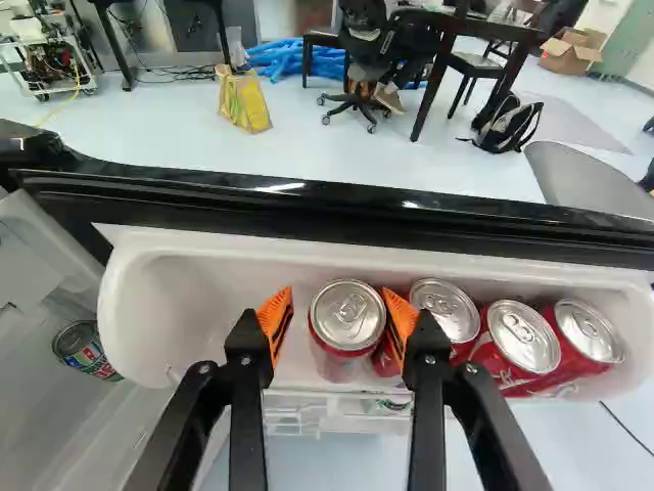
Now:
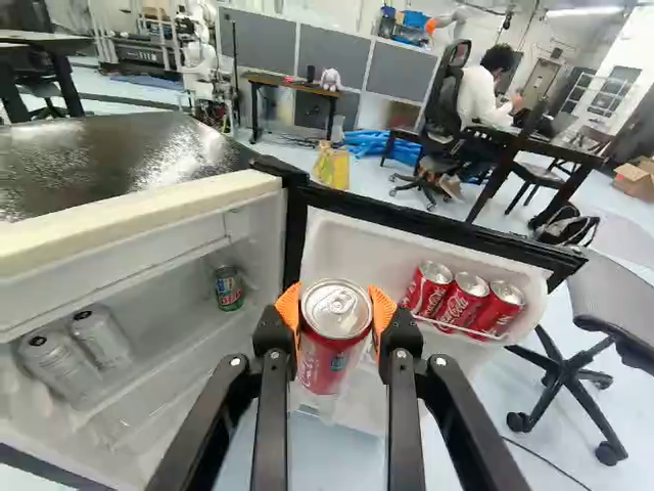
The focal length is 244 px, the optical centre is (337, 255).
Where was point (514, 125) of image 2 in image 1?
[446, 4]
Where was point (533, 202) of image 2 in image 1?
[473, 99]
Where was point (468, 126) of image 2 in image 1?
[395, 11]
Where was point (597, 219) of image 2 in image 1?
[540, 104]
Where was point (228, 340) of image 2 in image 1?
[143, 410]
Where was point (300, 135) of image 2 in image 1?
[191, 65]
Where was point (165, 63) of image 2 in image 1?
out of view
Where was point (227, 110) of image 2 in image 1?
[74, 52]
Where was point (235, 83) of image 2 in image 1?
[73, 9]
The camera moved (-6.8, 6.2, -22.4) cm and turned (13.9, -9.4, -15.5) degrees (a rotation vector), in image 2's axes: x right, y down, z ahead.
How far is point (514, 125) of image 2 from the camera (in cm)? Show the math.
Match in image 1: (446, 4)
Lens distortion: too large to triangulate
Estimated depth ~ 209.1 cm
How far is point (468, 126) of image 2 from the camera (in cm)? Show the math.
Match in image 1: (395, 11)
Lens distortion: small
Corrected for the turn = (395, 11) rotated by (-13.9, 9.4, 15.5) degrees = (475, 121)
Parallax in x = 475 - 468 = 7 px, too small to triangulate
Estimated depth ~ 194.1 cm
